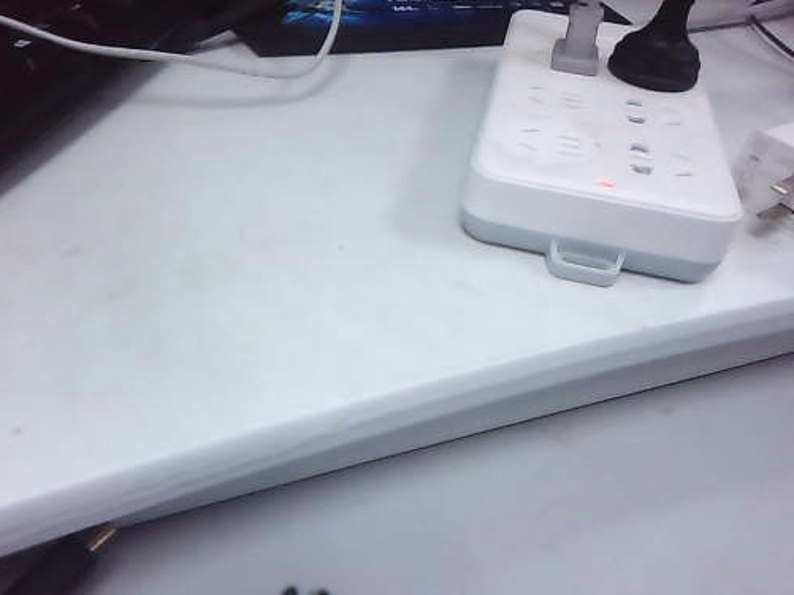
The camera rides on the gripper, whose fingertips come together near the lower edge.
What 3D move, in the hand's own frame, puts the fingertips on the black plug at (652,64)? (in metres) Leave out the unit. Count right and down and forward as positive.
(0.121, -0.021, 0.247)
What 3D move, in the hand's own frame, puts the fingertips on the socket? (in metres) Leave out the unit. Positive means right and down and forward.
(0.088, -0.004, 0.191)
What 3D move, in the hand's own frame, puts the fingertips on the grey plug at (579,38)? (in metres) Leave out the unit. Use signs: + is right and down and forward.
(0.093, -0.029, 0.261)
find the forward offset of the white board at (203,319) from the fingertips along the gripper's pointing direction
(in metres) Leave out the unit.
0.116
So is the white board left of the fingers, or right of them?
left
